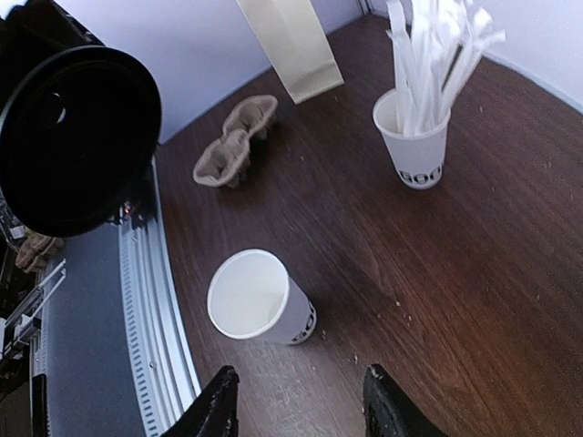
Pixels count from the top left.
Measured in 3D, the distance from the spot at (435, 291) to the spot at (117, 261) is 58.6 cm.
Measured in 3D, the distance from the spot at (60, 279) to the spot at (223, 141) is 59.0 cm.
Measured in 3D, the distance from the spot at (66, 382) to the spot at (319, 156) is 67.9 cm.
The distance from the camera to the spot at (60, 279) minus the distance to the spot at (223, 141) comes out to 9.8 cm.
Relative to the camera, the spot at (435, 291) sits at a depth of 31.1 cm.
